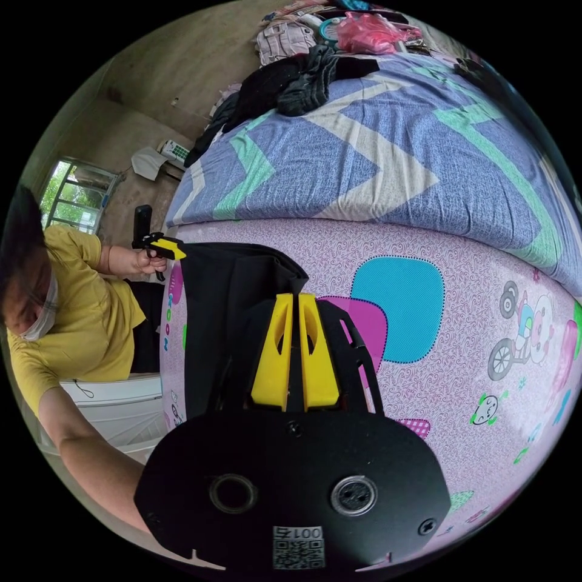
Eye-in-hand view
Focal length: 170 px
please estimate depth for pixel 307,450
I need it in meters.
0.038

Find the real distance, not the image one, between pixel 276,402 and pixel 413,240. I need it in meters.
0.280

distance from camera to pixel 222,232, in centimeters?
42.2

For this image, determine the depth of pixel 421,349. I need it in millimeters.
201

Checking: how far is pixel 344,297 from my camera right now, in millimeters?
265

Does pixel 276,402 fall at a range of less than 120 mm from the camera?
yes

